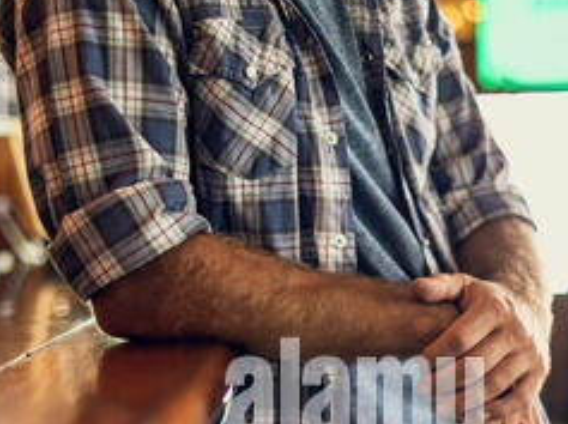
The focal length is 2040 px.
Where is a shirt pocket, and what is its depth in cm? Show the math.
Location: (240, 99)
Endpoints: (226, 20), (257, 178)
Span in the image = sqrt((257 - 226)^2 + (178 - 20)^2) = 161 px
True span: about 13.3 cm
Distance from the camera = focal length * true span / span in the image = 2040 * 13.3 / 161 = 168.5 cm
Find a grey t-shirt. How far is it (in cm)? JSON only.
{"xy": [387, 250], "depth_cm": 180.8}
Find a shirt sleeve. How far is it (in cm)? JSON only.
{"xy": [466, 147], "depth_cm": 197.9}
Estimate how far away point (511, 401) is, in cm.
175.8
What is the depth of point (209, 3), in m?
1.661
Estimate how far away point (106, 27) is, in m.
1.602
